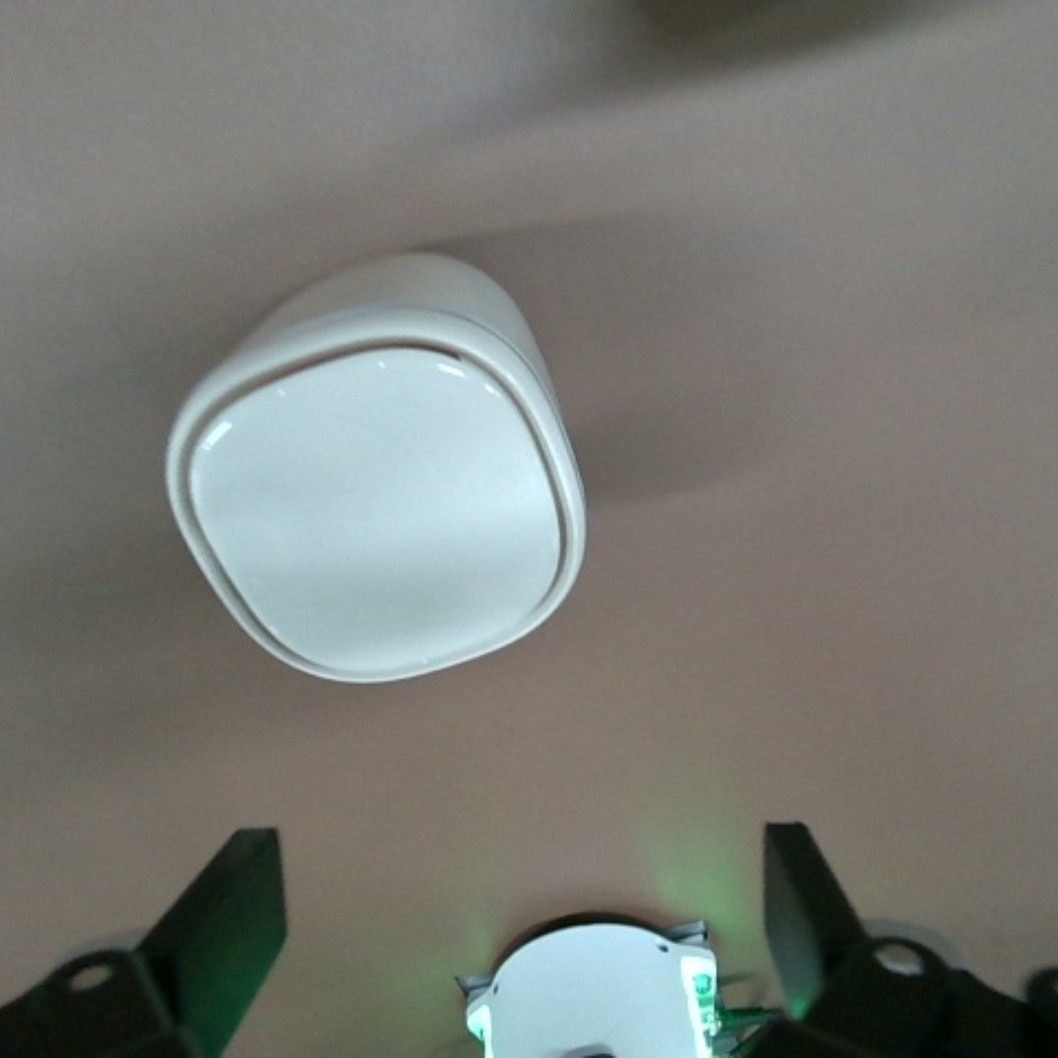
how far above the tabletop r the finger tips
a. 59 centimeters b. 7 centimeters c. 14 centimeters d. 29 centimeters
d
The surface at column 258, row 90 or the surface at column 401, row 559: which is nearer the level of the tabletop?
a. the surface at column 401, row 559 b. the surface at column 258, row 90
b
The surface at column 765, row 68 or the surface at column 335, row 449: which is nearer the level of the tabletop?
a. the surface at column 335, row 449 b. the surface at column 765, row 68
b
